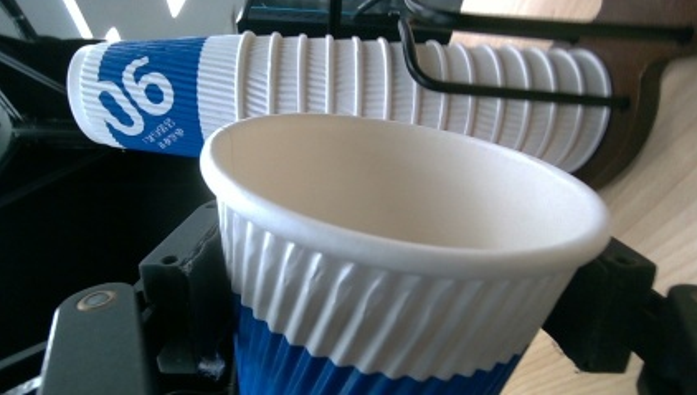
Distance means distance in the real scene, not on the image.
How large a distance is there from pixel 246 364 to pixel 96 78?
7.23 inches

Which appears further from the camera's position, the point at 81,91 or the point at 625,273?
the point at 81,91

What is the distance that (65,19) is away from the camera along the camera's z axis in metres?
1.461

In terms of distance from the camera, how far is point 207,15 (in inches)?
65.07

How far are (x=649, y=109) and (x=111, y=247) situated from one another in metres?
1.811

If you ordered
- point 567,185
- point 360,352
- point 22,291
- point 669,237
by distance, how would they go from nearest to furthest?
point 360,352 → point 567,185 → point 669,237 → point 22,291

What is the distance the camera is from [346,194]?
12.3 centimetres

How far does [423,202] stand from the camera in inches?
4.78

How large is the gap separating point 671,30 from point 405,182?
14.3cm

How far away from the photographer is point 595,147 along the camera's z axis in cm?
20.7

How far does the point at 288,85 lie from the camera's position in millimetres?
182

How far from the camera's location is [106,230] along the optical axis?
59.10 inches

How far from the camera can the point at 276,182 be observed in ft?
0.318

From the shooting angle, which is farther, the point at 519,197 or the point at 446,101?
the point at 446,101

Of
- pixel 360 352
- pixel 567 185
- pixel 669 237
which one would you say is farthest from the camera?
pixel 669 237

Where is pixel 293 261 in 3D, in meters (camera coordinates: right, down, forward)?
(-0.008, 0.009, 0.052)

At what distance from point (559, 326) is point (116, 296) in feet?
0.294

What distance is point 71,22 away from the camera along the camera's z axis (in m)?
1.508

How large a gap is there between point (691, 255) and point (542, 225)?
14.3 cm

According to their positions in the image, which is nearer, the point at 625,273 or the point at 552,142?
the point at 625,273

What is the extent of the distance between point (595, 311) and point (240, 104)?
0.548ft

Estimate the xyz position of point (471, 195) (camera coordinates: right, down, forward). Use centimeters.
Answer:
(3.7, -0.1, 10.7)

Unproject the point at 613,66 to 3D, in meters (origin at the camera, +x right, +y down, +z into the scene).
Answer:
(0.146, -0.072, 0.196)
